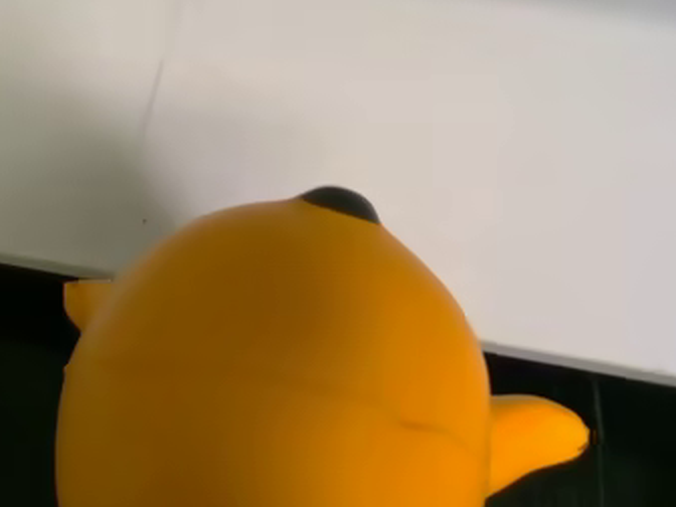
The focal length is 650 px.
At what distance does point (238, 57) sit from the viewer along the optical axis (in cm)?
24.8

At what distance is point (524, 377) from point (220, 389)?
268 mm

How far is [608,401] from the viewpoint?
311mm

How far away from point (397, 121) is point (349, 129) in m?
0.018

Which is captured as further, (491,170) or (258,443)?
(491,170)

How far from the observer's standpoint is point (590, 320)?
0.225 m

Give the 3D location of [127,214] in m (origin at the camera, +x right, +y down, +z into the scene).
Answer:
(-0.073, -0.014, 0.220)

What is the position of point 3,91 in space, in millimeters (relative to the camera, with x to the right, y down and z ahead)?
(-126, -62, 232)

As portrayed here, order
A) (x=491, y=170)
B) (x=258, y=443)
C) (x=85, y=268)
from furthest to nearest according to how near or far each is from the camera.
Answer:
(x=491, y=170) > (x=85, y=268) > (x=258, y=443)

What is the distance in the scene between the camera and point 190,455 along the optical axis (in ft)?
0.199

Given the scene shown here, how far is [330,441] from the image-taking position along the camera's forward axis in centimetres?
6.2

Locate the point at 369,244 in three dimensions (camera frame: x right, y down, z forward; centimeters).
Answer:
(0.3, -0.1, 8.0)

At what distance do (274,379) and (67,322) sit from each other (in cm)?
26.3

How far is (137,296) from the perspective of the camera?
7.2cm

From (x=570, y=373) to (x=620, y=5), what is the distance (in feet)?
0.504

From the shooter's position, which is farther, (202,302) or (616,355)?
(616,355)

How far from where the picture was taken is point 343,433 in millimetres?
63

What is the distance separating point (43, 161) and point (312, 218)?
178 millimetres

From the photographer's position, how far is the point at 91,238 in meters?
0.215

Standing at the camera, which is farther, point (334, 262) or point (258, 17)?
point (258, 17)

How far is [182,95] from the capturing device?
0.786 feet

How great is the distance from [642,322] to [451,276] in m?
0.062

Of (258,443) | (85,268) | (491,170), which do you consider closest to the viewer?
(258,443)
